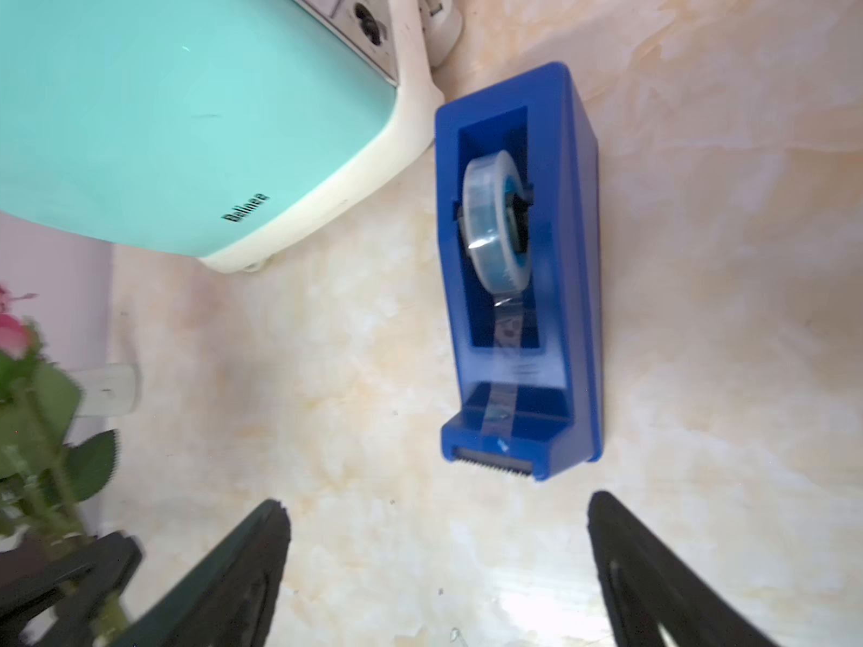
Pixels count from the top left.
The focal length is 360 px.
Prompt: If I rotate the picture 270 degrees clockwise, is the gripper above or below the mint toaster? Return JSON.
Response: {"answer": "above"}

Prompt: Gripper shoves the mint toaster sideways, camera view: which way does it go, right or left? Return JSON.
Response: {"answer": "left"}

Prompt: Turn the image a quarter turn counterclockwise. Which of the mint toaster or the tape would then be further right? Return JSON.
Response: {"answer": "the tape"}

